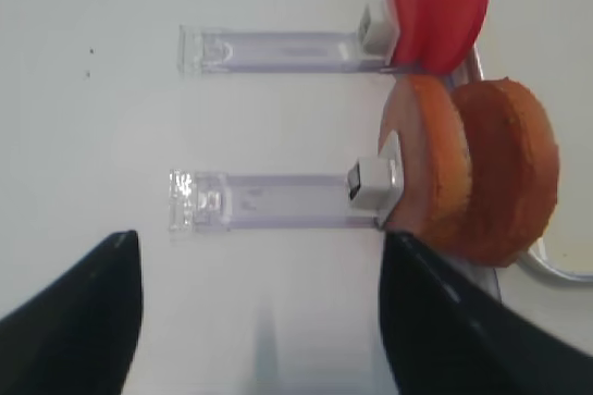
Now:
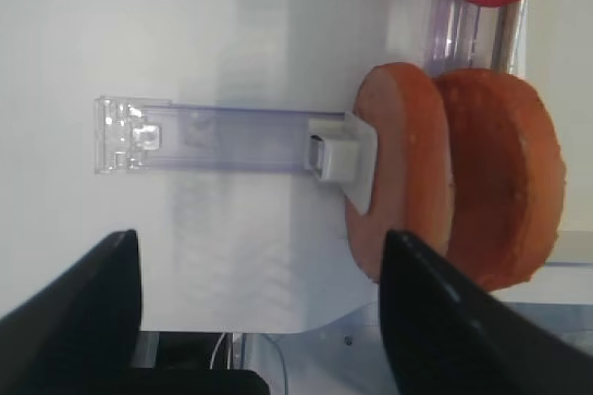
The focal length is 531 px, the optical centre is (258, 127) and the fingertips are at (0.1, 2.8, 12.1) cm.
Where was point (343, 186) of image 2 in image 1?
[379, 212]
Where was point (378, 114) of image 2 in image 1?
[398, 121]
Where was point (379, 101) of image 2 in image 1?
[398, 110]
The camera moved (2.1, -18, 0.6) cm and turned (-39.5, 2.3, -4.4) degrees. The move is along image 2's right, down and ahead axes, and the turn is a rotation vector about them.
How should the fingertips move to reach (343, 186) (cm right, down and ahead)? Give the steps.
Match in image 1: (379, 212)
Lens distortion: small
Without the rotation = (379, 212) rotated by (39.5, -2.3, 4.4) degrees = (379, -173)
Disparity in y = -173 - 186 = -359 px
Pixels from centre = -173 - 127 = -300 px
Depth = (focal length * move down - pixels from centre * move ahead) / disparity = (531 * (-18) - (-300) * 0.6) / (-359) = (-9558 - (-180)) / (-359) = -9378 / (-359) = 26.1 cm
Right of the camera = (x - centre x) * depth / focal length = (343 - 258) * 26.1 / 531 = 4.2 cm
Down from the camera = (y - centre y) * depth / focal length = (186 - 127) * 26.1 / 531 = 2.9 cm
Offset = (right, down, depth) - fingertips = (4.2, 2.9, 26.1) - (0.1, 2.8, 12.1) = (4.1, 0.1, 14.0) cm
Is that point where the fingertips would close? no
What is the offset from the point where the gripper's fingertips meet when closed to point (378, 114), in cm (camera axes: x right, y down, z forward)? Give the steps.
Match in image 1: (398, 121)
Lens distortion: small
Without the rotation = (398, 121) rotated by (39.5, -2.3, 4.4) degrees = (430, -302)
Disparity in y = -302 - 114 = -416 px
Pixels from centre = -302 - 127 = -429 px
Depth = (focal length * move down - pixels from centre * move ahead) / disparity = (531 * (-18) - (-429) * 0.6) / (-416) = (-9558 - (-257.4)) / (-416) = -9300.6 / (-416) = 22.4 cm
Right of the camera = (x - centre x) * depth / focal length = (378 - 258) * 22.4 / 531 = 5.1 cm
Down from the camera = (y - centre y) * depth / focal length = (114 - 127) * 22.4 / 531 = -0.5 cm
Offset = (right, down, depth) - fingertips = (5.1, -0.5, 22.4) - (0.1, 2.8, 12.1) = (5.0, -3.3, 10.3) cm
Is that point where the fingertips would close? no
